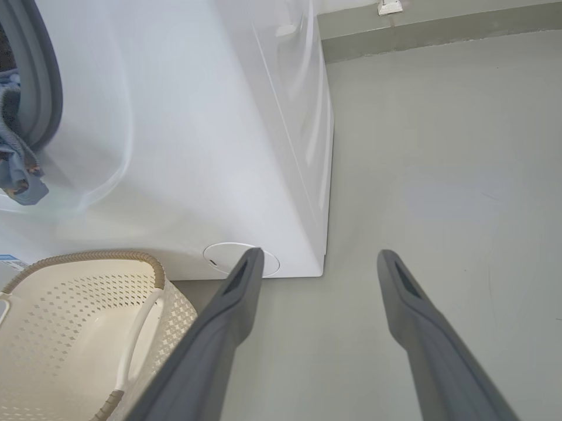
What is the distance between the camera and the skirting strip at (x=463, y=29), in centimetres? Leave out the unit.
67.3

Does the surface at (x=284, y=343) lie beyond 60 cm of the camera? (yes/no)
no

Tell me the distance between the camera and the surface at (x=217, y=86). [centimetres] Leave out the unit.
20.0

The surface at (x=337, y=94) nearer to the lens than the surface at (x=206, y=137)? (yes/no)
no

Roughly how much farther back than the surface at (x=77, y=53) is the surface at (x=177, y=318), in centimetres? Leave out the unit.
15.6

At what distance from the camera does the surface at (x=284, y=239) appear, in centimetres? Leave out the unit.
34.6

